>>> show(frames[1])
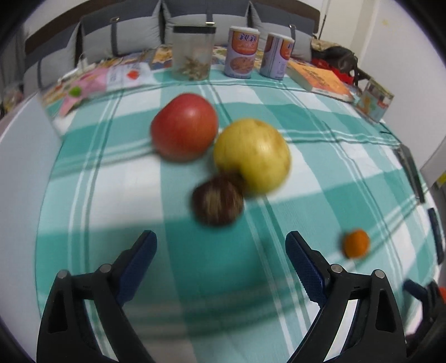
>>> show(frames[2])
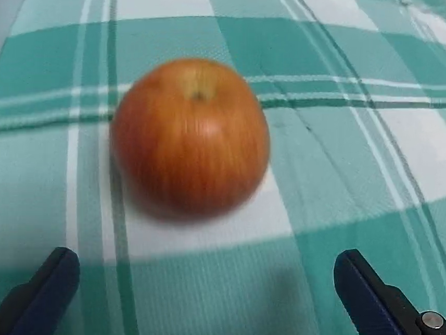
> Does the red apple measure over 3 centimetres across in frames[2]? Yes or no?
yes
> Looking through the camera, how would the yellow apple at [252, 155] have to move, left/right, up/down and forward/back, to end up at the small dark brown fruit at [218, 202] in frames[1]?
2.5 centimetres to the left, 3.4 centimetres down, 1.0 centimetres forward
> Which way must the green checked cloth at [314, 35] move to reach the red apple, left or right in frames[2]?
left
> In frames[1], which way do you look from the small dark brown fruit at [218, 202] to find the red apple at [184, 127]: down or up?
up
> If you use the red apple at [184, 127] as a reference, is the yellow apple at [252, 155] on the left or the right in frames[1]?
right
